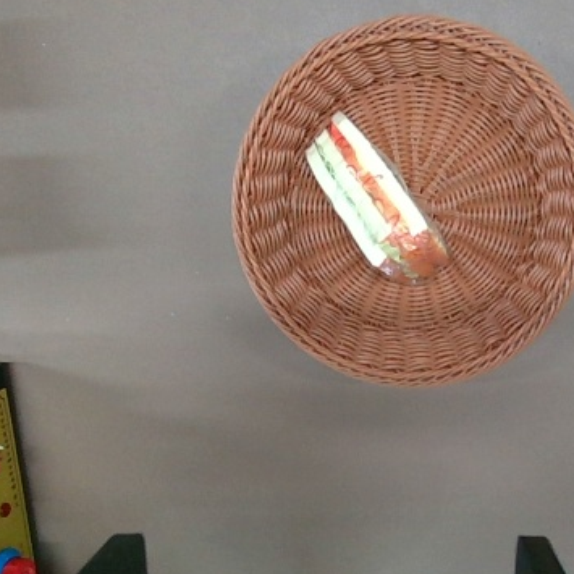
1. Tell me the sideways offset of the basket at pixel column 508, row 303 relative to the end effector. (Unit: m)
right 0.125 m
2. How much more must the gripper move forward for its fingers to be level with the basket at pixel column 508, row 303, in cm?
39.8 cm
